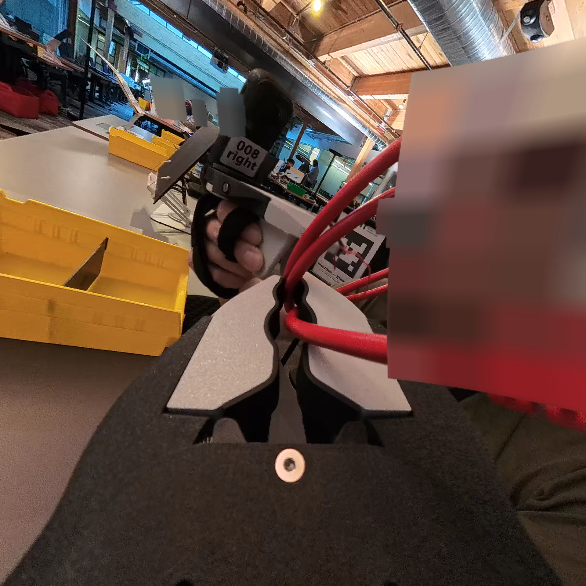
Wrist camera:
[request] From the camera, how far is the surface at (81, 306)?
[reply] Roughly 29.9 centimeters.
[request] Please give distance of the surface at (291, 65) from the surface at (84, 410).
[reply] Roughly 642.6 centimeters.
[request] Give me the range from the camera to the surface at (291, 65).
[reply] Roughly 479.6 centimeters.
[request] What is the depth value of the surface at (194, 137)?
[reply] Roughly 93.4 centimeters.
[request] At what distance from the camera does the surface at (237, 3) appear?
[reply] Roughly 419.2 centimeters.
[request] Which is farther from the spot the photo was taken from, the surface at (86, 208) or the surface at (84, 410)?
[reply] The surface at (86, 208).
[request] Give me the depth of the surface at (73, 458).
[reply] Roughly 24.2 centimeters.
